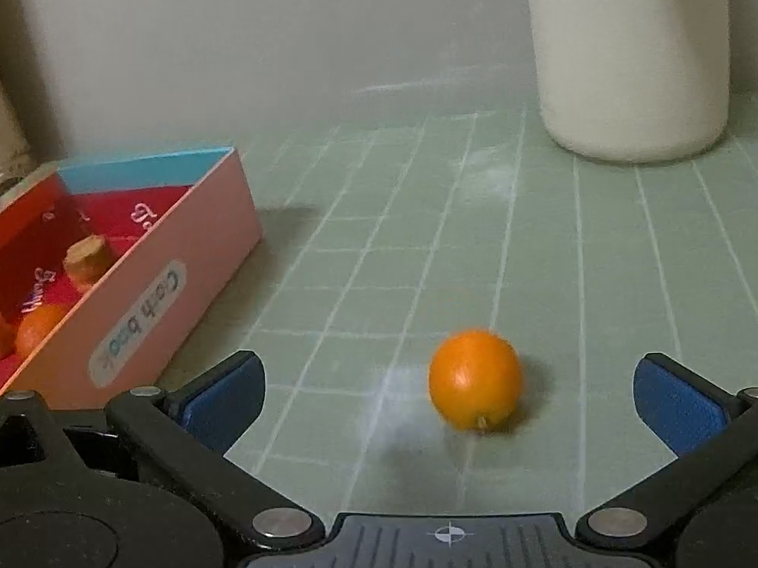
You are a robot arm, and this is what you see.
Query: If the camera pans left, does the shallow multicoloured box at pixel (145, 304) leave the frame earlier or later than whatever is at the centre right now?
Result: Later
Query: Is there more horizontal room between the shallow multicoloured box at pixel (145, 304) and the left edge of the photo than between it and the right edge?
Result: No
